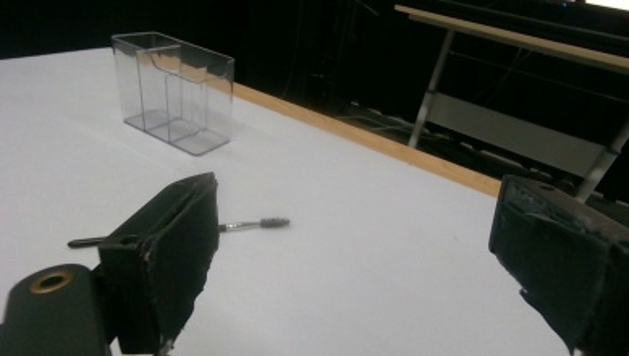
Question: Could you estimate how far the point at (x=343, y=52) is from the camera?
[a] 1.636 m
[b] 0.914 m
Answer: a

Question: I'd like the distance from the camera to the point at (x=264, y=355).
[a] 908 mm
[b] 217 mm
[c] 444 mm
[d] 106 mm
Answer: b

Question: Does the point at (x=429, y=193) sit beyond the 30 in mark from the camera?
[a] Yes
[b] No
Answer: b

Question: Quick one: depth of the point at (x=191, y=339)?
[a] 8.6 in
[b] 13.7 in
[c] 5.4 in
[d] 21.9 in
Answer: a

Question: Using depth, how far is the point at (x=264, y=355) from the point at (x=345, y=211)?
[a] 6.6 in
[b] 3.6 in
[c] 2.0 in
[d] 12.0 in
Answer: a

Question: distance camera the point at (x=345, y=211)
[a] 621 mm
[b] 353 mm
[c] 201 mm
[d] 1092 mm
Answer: b

